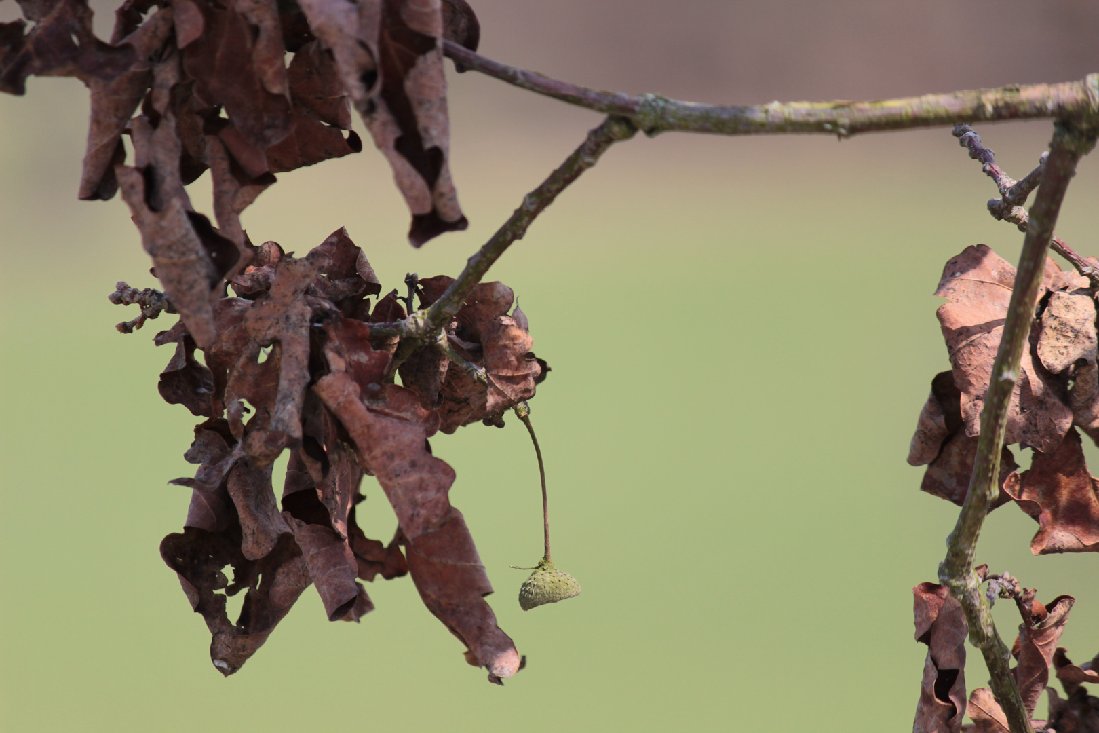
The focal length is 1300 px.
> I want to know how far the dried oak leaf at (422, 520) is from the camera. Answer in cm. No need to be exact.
~31 cm
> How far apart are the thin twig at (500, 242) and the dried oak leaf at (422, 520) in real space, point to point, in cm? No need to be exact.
~7 cm
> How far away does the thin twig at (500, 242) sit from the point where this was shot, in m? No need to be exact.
~0.32 m
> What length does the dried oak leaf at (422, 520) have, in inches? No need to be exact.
~4 in
